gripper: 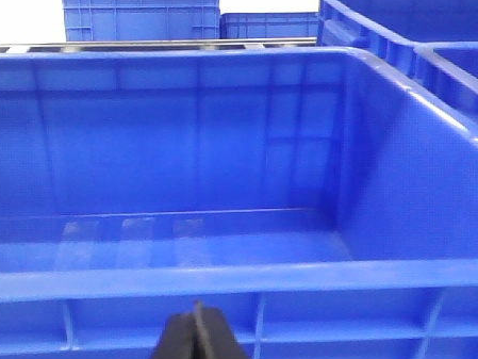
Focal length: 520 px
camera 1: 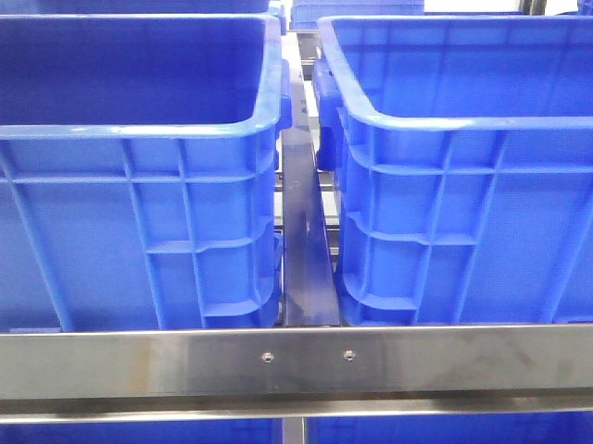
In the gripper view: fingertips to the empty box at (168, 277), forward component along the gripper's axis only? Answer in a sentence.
The forward distance from the fingertips along the tool axis to the empty box at (168, 277) is 0.058 metres.
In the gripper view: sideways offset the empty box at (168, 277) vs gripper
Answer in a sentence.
The off-center distance of the empty box at (168, 277) from the gripper centerline is 0.008 metres to the left.
